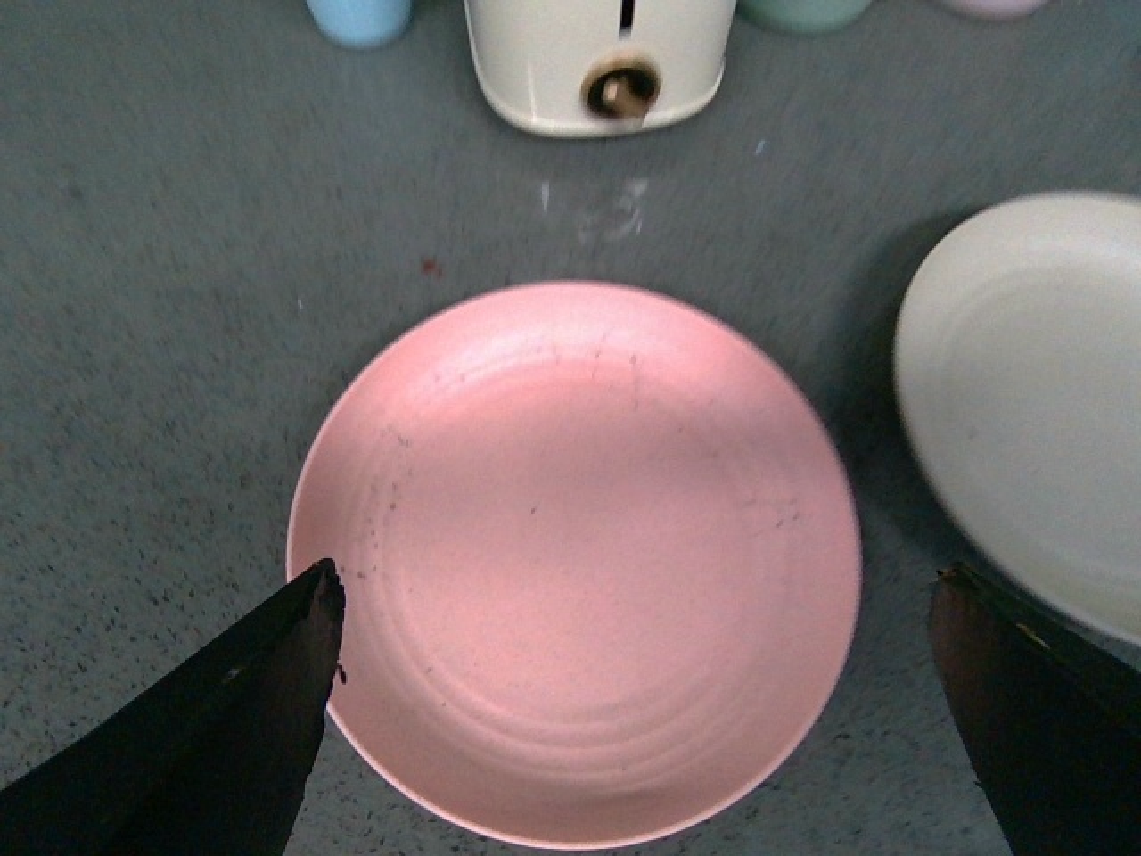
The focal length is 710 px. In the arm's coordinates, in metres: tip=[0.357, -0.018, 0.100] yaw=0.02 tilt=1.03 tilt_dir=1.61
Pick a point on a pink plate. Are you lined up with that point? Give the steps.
Pink plate: at (576, 500)
Spot straight below the gripper: (593, 739)
Error right in the picture ≈ -0.007 m
Error up in the picture ≈ 0.097 m
Picture right, in the arm's axes = (cos(yaw), sin(yaw)) = (cos(0.02), sin(0.02)) = (1.000, 0.020)
Picture up, in the arm's axes = (-sin(yaw), cos(yaw)) = (-0.020, 1.000)
Move = error right · picture right + error up · picture up = -0.007 · (1.000, 0.020) + 0.097 · (-0.020, 1.000) = (-0.009, 0.097) m
Target = tip + move = (0.357, -0.018) + (-0.009, 0.097) = (0.348, 0.079) m
Length of the move = √((-0.009)² + 0.097²) = 0.097 m
Lined up (within 0.02 m)? 0.097 ≥ 0.02, so no
